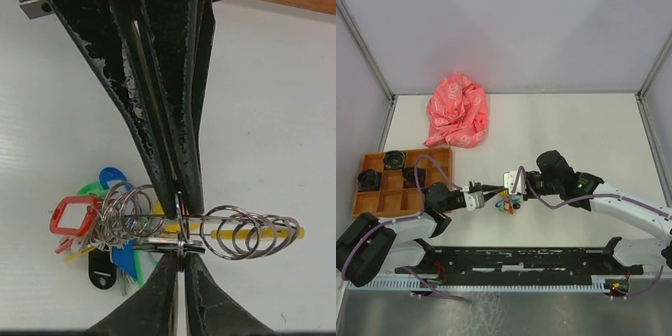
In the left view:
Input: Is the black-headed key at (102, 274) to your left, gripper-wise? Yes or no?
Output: Yes.
